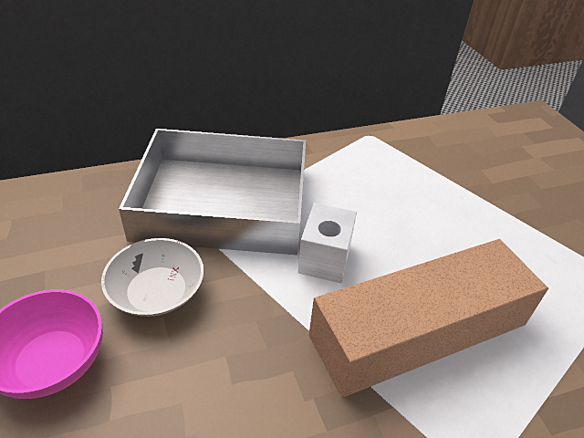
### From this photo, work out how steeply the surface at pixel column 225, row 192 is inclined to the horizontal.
0°

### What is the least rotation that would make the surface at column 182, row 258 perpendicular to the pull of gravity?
52°

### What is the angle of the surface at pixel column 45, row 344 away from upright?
90°

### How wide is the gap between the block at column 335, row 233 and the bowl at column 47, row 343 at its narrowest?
0.205 m

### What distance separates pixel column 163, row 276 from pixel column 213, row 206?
0.124 m

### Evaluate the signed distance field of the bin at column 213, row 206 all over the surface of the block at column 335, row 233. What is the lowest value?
0.007 m

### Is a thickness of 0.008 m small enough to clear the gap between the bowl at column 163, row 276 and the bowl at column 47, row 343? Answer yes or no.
yes

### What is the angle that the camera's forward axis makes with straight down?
47°

